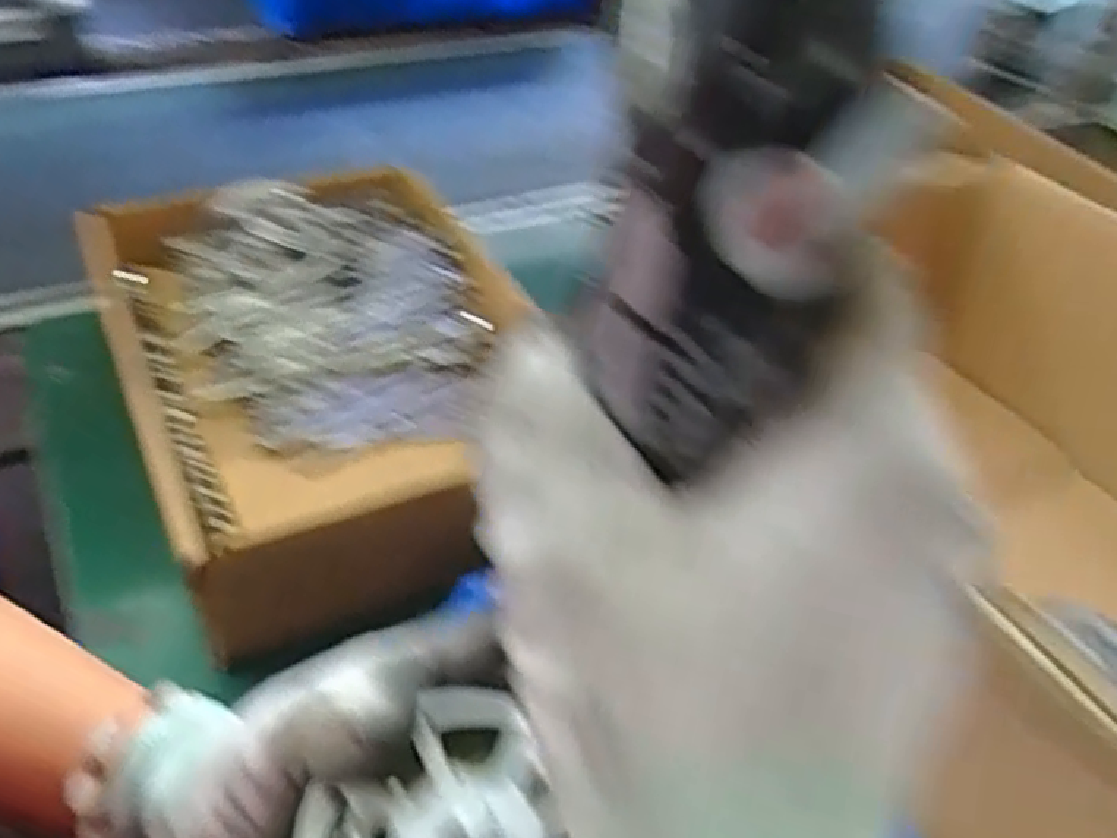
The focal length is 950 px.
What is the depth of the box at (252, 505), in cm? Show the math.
Edge pixels: (206, 188), (343, 633)
Real size: about 32.6 cm
Size in pixels = sqrt((343 - 206)^2 + (633 - 188)^2) = 466 px
Distance from the camera = focal length * real size / size in pixels = 950 * 32.6 / 466 = 66.5 cm
